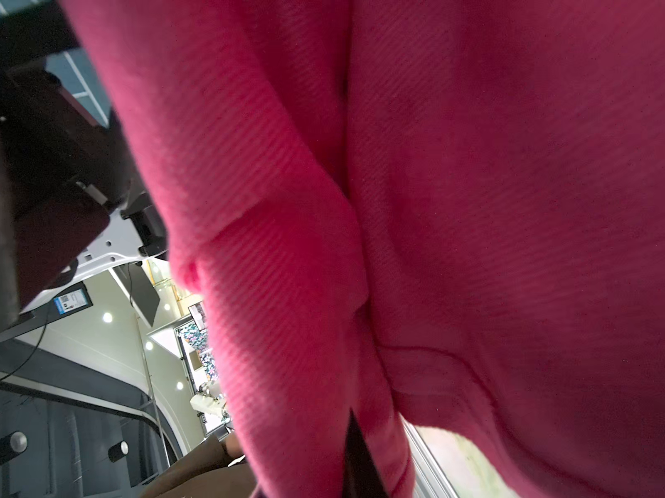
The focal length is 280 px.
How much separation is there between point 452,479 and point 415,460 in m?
0.162

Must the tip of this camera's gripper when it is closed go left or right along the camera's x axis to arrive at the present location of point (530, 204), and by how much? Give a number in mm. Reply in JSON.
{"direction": "right", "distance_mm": 43}

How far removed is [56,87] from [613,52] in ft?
0.444

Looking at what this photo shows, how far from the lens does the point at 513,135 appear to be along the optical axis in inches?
2.04

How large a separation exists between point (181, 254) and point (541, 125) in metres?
0.068

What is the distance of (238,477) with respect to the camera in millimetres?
71

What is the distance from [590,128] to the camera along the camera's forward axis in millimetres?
47

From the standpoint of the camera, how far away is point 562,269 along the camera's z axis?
0.184 ft

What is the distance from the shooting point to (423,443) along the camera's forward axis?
0.674 feet

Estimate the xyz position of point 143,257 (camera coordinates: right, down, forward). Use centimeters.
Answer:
(-23.0, 1.0, 32.0)

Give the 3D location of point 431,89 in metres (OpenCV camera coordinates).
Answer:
(0.019, -0.029, 0.058)

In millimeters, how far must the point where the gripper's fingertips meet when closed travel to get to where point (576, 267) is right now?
81

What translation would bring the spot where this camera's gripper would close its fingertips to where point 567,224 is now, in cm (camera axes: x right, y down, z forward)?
(4.9, -5.7, -4.0)

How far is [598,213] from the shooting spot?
2.05 inches

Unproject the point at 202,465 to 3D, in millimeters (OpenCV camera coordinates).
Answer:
(-428, 661, 868)

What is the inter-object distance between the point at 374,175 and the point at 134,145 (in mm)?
51

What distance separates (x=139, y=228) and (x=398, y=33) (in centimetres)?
34.2

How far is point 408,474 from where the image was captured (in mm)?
71

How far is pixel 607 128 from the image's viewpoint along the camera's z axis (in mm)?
46

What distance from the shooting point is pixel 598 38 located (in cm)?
4.5

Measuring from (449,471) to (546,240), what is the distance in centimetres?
19.3
